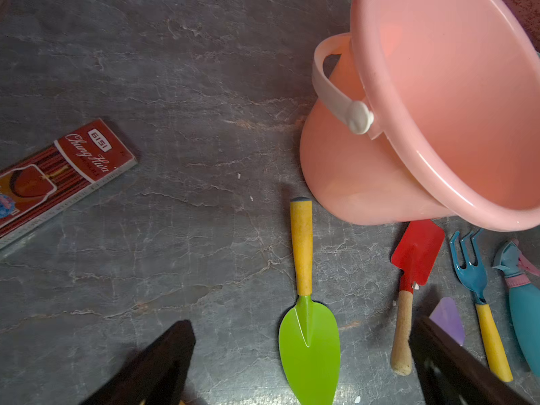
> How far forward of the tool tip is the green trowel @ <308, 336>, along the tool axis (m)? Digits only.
0.101
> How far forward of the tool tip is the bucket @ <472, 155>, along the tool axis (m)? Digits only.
0.164
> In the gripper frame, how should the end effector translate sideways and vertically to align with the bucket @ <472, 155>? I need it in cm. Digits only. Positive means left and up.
[-17.3, 2.2]
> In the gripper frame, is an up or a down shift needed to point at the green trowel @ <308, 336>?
down
